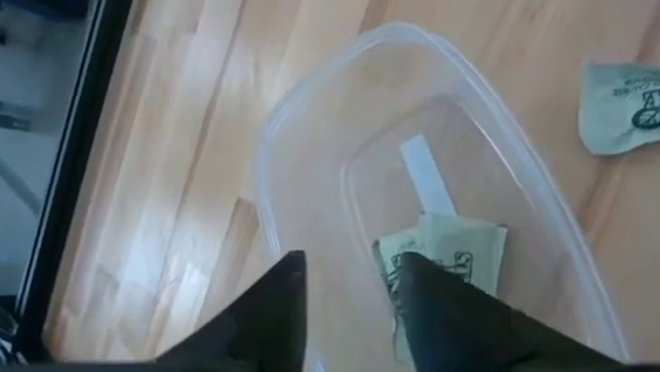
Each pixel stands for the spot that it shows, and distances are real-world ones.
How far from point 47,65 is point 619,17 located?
277.1 cm

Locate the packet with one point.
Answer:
[448,257]

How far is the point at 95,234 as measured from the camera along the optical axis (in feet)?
1.108

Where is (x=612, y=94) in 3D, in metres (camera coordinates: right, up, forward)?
(0.090, 0.029, 0.144)

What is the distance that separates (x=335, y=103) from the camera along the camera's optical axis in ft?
0.720

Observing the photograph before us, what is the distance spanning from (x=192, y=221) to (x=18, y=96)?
9.495ft

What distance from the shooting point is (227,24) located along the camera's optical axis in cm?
27.4

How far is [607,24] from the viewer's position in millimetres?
157

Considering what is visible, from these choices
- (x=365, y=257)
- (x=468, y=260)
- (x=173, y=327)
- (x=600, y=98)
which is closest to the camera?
(x=600, y=98)

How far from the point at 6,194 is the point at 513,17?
301.9cm

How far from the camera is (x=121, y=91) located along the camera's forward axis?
33.9 centimetres

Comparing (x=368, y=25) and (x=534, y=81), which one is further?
(x=368, y=25)

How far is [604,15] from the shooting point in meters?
0.157

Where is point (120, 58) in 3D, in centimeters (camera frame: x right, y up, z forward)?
(-16.6, 10.1, 34.6)

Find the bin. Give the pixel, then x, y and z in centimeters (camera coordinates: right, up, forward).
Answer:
(284, 161), at (-2.4, 1.3, 23.4)

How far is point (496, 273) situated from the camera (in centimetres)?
16.5

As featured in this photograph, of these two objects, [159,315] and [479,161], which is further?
[159,315]

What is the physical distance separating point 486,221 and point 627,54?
0.073 metres

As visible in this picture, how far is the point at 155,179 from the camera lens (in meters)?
0.300
